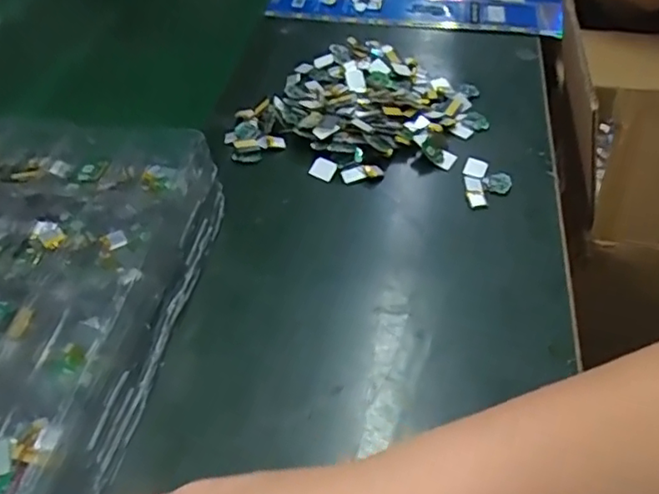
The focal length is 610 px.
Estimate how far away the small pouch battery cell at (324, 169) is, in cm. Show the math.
Edges: (312, 164), (334, 175)
Actual size ≈ 2.2 cm
Size in pixels = √((334 - 312)² + (175 - 164)²) = 25 px
Depth = focal length · actual size / size in pixels = 610 · 2.2 / 25 = 53.7 cm
